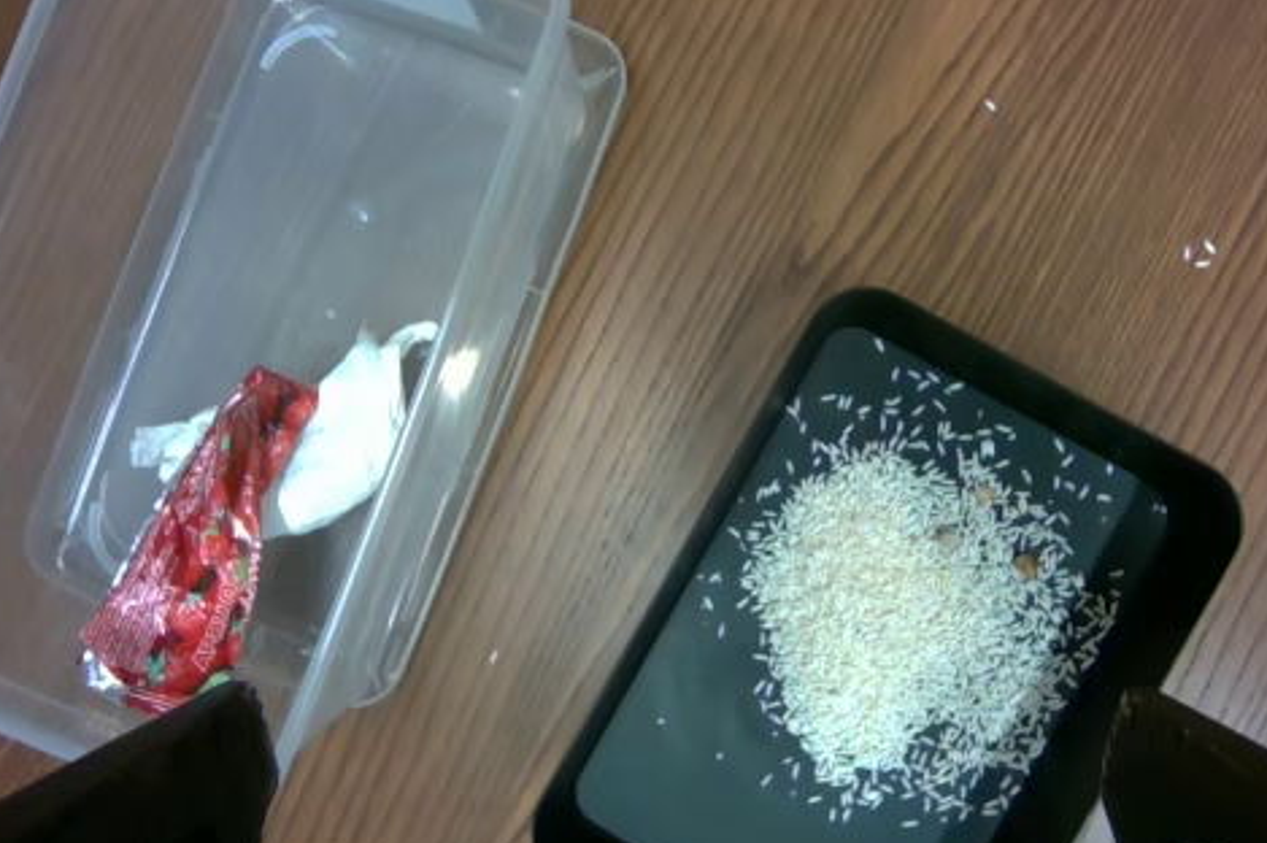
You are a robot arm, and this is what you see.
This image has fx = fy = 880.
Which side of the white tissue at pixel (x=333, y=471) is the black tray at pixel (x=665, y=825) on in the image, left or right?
right
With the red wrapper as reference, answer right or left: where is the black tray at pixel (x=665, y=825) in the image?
right
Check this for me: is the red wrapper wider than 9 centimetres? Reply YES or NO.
NO
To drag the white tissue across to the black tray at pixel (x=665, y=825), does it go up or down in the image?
down
